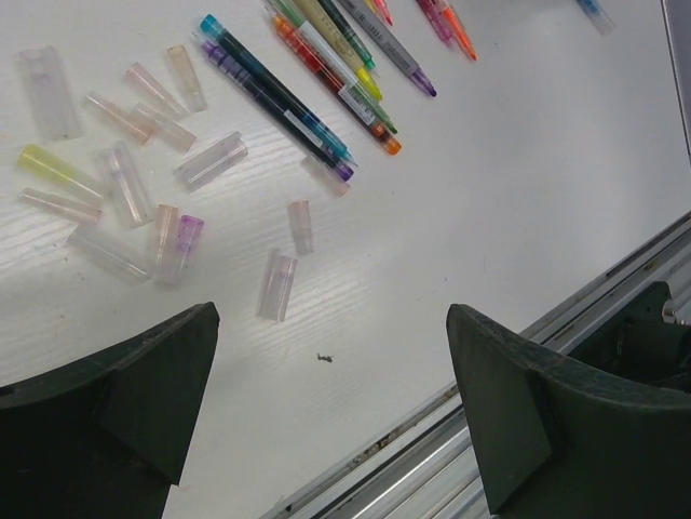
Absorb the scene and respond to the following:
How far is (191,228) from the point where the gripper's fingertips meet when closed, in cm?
12.5

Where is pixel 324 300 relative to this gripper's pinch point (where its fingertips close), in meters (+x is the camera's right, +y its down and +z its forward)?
(-0.010, 0.006, 0.128)

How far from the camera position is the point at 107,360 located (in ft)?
0.304

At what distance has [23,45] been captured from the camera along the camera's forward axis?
0.652ft

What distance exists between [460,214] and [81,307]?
0.857ft

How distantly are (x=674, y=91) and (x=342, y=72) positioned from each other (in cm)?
44.5

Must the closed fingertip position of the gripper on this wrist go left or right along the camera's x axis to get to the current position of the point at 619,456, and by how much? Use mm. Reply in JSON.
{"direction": "right", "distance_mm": 43}

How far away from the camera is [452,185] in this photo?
0.329m

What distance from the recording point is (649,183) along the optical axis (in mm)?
466

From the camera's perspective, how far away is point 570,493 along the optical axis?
0.073 m

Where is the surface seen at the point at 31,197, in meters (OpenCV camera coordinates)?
(-0.153, -0.033, 0.201)

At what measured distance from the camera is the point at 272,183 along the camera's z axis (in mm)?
259

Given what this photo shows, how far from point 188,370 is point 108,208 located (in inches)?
5.28

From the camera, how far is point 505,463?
0.323 feet

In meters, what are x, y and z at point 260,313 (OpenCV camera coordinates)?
(-0.053, 0.029, 0.257)

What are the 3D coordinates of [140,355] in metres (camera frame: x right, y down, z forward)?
(-0.048, 0.021, 0.097)

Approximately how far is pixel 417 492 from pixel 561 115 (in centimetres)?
35.2

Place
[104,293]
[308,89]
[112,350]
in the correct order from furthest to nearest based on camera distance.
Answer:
1. [308,89]
2. [104,293]
3. [112,350]

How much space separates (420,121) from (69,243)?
238mm

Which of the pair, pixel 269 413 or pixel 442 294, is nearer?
pixel 269 413

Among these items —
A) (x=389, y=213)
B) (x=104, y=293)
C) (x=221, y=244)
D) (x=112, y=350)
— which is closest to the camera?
(x=112, y=350)

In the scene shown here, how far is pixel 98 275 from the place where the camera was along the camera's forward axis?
216mm

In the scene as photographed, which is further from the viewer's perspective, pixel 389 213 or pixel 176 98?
pixel 389 213

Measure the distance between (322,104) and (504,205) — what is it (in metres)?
0.179

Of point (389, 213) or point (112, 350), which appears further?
point (389, 213)

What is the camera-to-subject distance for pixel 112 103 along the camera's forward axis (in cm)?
21.7

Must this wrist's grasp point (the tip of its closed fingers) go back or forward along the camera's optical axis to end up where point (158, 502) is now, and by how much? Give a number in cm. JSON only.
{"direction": "back", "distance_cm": 4.5}
